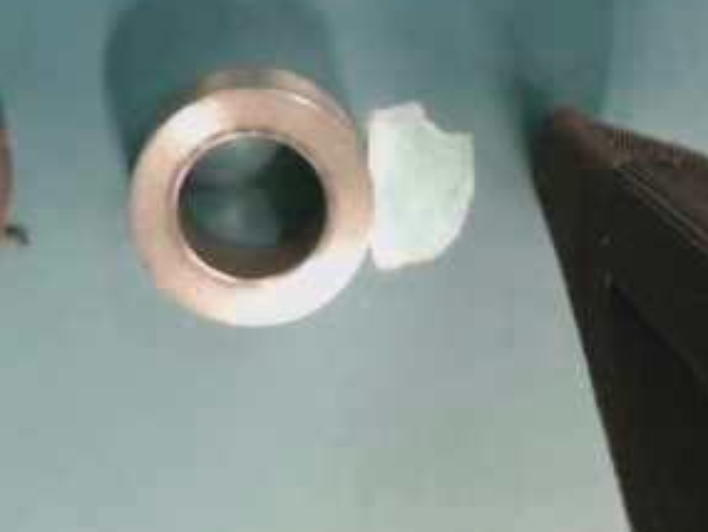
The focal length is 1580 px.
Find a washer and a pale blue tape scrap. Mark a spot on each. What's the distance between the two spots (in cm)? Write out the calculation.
Washer: at (249, 197), depth ≈ 16.9 cm
Pale blue tape scrap: at (421, 187), depth ≈ 17.0 cm
Gap across the image ≈ 1.8 cm
Depth gap = 17.0 − 16.9 = 0.1 cm
Total distance = √(gap across the image² + depth gap²) = √(1.8² + 0.1²) = 1.8 cm
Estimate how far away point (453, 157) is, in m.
0.169
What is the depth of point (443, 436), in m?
0.177
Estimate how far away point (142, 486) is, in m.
0.178
